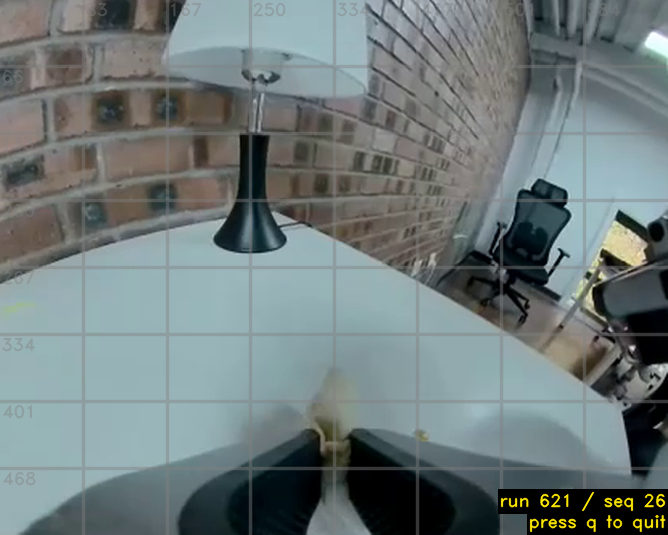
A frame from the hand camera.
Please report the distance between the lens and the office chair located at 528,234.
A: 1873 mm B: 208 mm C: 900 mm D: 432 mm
A

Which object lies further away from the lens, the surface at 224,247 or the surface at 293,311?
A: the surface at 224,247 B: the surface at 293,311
A

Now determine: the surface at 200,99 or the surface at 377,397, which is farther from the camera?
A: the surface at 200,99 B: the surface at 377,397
A

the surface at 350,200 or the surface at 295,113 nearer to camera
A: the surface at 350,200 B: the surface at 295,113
B

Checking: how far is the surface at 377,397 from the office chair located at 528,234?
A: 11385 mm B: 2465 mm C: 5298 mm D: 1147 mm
B

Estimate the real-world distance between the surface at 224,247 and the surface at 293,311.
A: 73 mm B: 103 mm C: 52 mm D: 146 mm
D

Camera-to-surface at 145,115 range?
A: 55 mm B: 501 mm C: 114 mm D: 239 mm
D

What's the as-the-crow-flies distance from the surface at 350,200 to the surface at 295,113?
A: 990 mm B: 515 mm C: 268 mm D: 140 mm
C

